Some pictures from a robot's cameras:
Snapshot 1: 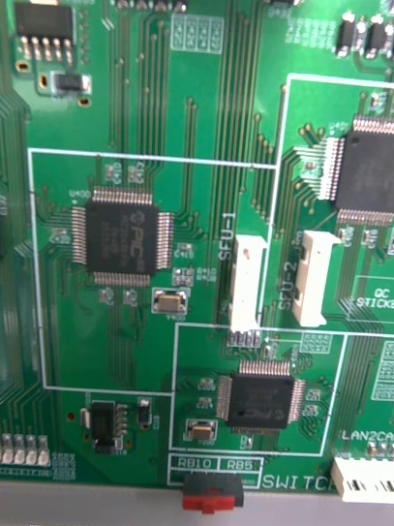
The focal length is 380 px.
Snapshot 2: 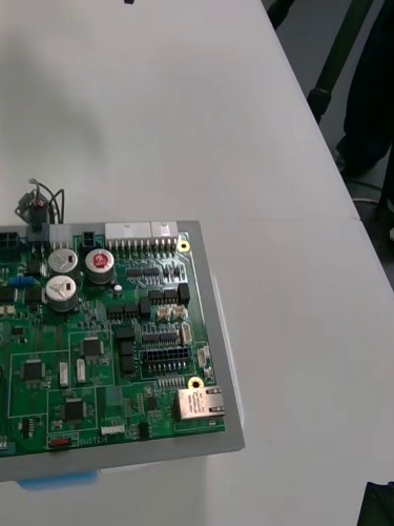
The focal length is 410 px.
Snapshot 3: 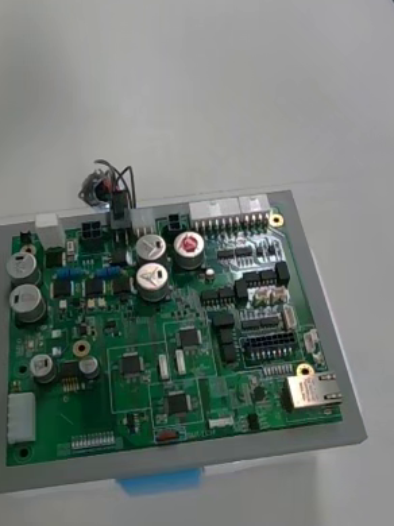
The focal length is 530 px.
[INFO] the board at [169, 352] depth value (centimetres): 29.0
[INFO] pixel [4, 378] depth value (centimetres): 27.9
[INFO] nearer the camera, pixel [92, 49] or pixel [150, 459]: pixel [150, 459]
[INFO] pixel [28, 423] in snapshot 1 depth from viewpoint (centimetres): 6.1
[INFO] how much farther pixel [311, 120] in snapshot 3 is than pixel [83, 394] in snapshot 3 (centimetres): 31.4
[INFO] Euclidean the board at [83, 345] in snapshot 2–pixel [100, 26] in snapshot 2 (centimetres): 65.7
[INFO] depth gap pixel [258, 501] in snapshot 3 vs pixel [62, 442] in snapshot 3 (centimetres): 12.0
